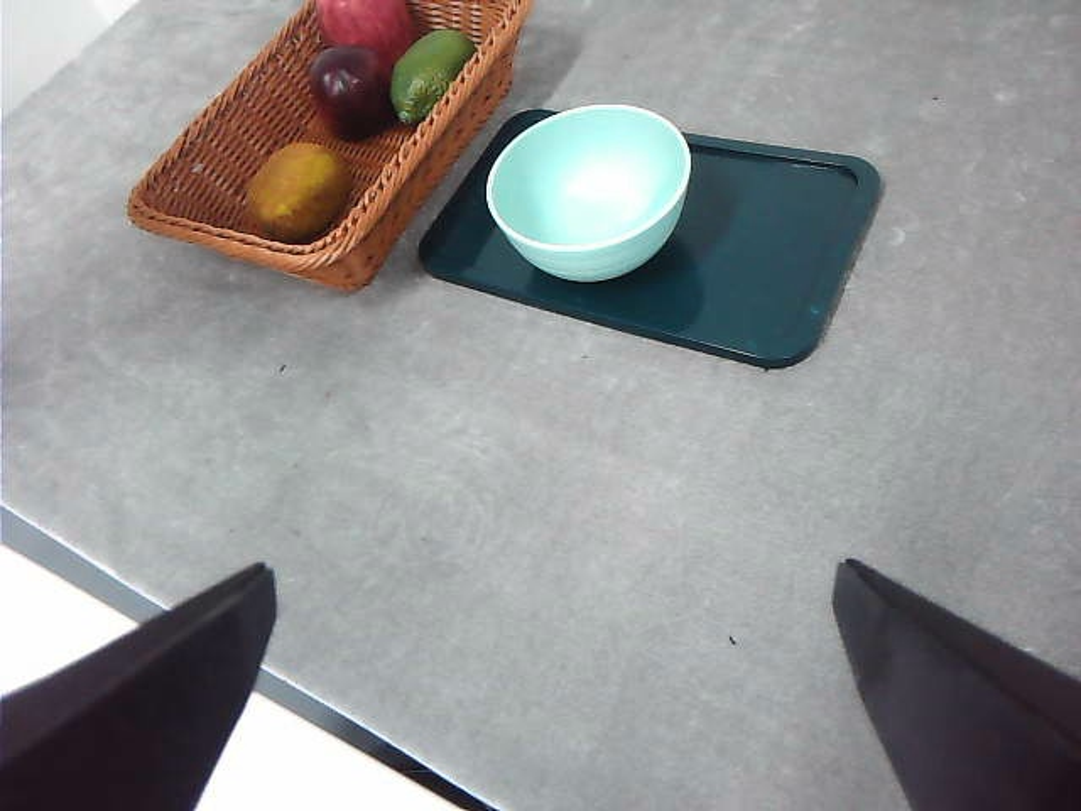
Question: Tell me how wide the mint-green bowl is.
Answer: That'd be about 11.6 centimeters.

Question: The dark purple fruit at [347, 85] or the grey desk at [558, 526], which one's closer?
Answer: the grey desk

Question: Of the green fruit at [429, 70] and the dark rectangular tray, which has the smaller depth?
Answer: Pretty sure it's the dark rectangular tray.

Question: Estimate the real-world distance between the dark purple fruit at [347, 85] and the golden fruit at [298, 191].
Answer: roughly 9.9 centimeters

